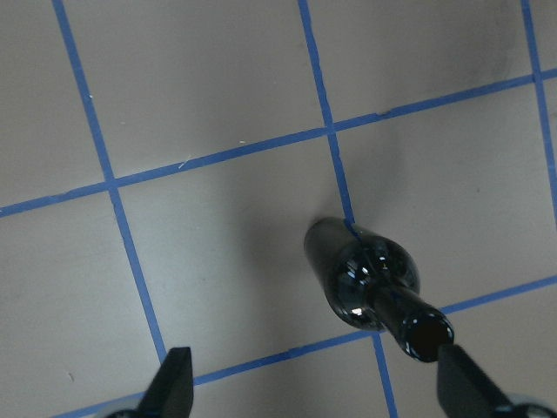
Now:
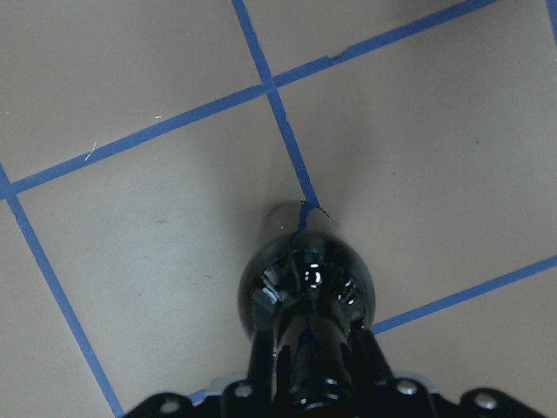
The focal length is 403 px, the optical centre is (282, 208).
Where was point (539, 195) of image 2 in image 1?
[518, 236]
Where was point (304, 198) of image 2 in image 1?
[344, 216]
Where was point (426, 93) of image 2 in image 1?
[445, 150]
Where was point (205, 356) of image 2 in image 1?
[248, 336]
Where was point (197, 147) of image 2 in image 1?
[268, 168]
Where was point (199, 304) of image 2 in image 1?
[250, 293]
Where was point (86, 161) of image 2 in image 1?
[180, 169]
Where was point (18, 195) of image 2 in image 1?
[119, 189]
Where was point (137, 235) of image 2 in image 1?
[209, 232]
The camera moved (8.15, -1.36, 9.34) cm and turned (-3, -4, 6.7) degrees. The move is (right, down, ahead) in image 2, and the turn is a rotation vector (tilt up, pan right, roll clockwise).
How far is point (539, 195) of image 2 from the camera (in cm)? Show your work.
Same point in image 1: (518, 236)
Lens distortion: small
With the camera's turn undone = (518, 236) rotated by (3, 4, -6.7) degrees = (558, 185)
Shift in x = 558 - 539 = 19 px
Pixels from centre = 558 - 282 = 276 px
Depth = (focal length * move right - pixels from centre * move ahead) / shift = (403 * 8.15 - 276 * 9.34) / 19 = (3284.45 - 2577.84) / 19 = 706.61 / 19 = 37.2 cm
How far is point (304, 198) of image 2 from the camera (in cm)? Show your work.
Same point in image 1: (344, 216)
Lens distortion: small
With the camera's turn undone = (344, 216) rotated by (3, 4, -6.7) degrees = (372, 186)
Shift in x = 372 - 304 = 68 px
Pixels from centre = 372 - 282 = 90 px
Depth = (focal length * move right - pixels from centre * move ahead) / shift = (403 * 8.15 - 90 * 9.34) / 68 = (3284.45 - 840.6) / 68 = 2443.85 / 68 = 35.9 cm
